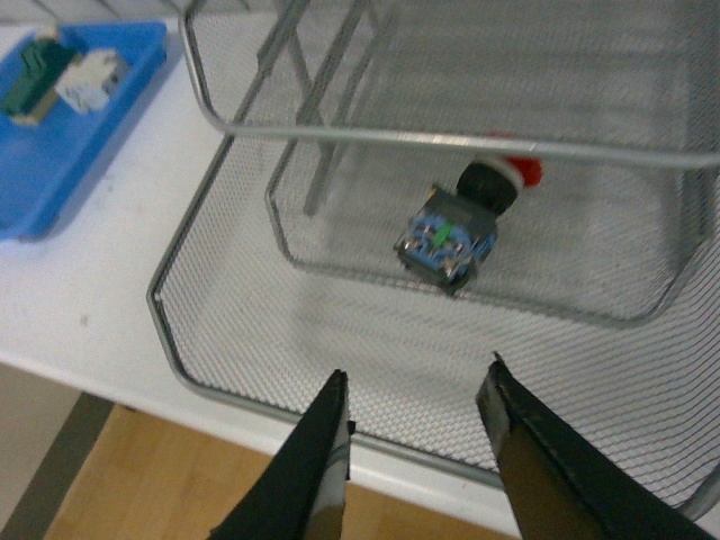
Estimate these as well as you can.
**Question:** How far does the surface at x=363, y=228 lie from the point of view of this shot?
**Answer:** From the viewpoint of this photo, the surface at x=363, y=228 is 372 millimetres away.

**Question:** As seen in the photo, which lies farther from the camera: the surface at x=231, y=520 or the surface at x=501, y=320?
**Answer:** Seen from the camera, of the surface at x=231, y=520 and the surface at x=501, y=320 the further one is the surface at x=501, y=320.

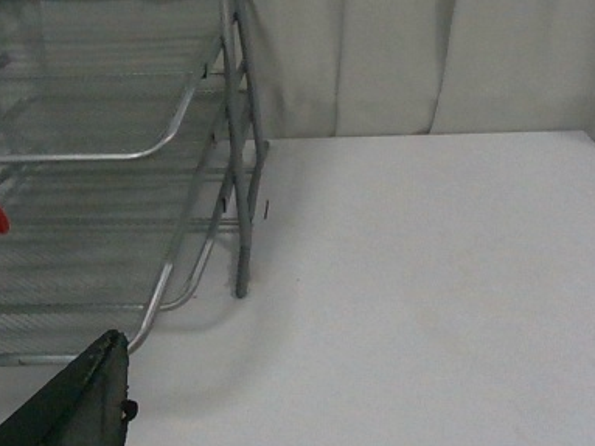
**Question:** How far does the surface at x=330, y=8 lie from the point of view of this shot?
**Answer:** From the viewpoint of this photo, the surface at x=330, y=8 is 653 millimetres away.

